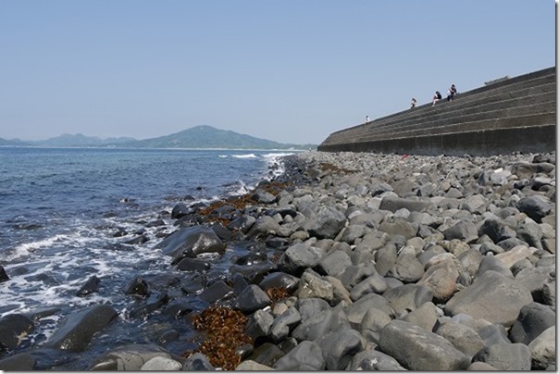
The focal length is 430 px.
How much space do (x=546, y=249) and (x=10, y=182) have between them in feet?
78.5

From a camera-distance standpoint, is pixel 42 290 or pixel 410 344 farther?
pixel 42 290

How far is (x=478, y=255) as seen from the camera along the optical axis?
14.5 ft

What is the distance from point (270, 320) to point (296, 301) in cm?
41

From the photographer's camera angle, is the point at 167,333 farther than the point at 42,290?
No

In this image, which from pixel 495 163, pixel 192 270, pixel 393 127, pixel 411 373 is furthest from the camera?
pixel 393 127

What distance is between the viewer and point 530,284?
3.56 m

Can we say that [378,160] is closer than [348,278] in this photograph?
No

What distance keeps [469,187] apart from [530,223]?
3.39m

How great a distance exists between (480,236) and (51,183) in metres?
21.5

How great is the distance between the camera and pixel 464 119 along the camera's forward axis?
19.1m

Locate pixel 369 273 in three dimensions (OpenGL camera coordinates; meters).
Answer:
(0.95, -0.91, -4.56)

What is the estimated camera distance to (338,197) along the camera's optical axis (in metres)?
9.80

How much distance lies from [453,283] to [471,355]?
3.74ft

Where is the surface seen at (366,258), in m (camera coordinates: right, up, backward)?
(1.04, -0.85, -5.12)

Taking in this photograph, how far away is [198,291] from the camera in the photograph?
5488 mm

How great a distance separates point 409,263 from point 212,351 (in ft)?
7.12

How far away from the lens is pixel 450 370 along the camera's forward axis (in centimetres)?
269

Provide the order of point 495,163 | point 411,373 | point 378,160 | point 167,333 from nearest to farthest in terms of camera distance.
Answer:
point 411,373 < point 167,333 < point 495,163 < point 378,160

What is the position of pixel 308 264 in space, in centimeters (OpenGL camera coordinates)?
(35, -93, -518)

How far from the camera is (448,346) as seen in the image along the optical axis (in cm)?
277

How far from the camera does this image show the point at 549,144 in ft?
37.9

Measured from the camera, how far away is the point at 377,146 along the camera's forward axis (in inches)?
1182
